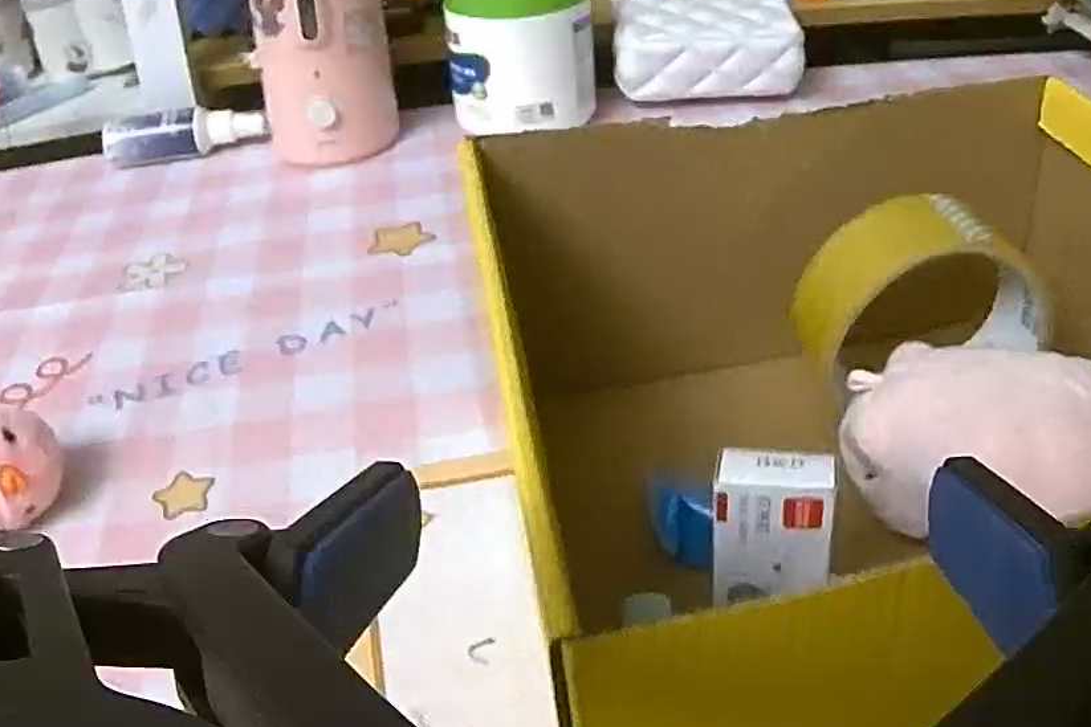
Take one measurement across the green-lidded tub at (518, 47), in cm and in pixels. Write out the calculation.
Real size: about 9.0 cm
Edges: (447, 50), (593, 38)
Apparent size = sqrt((593 - 447)^2 + (50 - 38)^2) = 146 px
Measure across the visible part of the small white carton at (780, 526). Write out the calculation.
Real size: about 3.1 cm
Edges: (710, 525), (832, 528)
Apparent size = sqrt((832 - 710)^2 + (528 - 525)^2) = 122 px
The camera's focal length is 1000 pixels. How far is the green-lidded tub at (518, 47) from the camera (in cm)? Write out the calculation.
Depth = focal length * real size / apparent size = 1000 * 9.0 / 146 = 61.6 cm
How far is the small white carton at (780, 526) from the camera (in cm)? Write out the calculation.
Depth = focal length * real size / apparent size = 1000 * 3.1 / 122 = 25.4 cm
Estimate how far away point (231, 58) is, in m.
0.654
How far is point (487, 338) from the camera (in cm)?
43.6
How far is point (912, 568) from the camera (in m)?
0.170
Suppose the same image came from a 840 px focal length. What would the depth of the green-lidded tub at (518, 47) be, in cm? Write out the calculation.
Depth = focal length * real size / apparent size = 840 * 9.0 / 146 = 51.8 cm
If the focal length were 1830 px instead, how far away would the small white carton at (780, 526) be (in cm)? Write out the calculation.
Depth = focal length * real size / apparent size = 1830 * 3.1 / 122 = 46.5 cm
